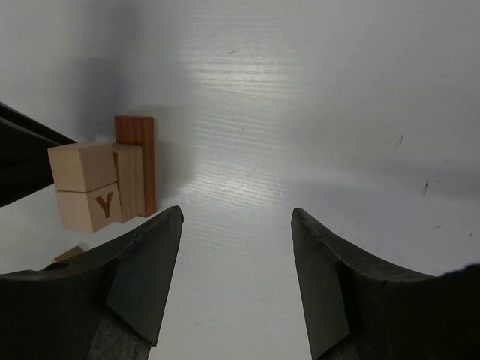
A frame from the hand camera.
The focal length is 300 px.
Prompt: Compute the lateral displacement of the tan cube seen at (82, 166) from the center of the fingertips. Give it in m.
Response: left: 0.103 metres

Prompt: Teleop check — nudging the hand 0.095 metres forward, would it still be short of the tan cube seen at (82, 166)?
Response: no

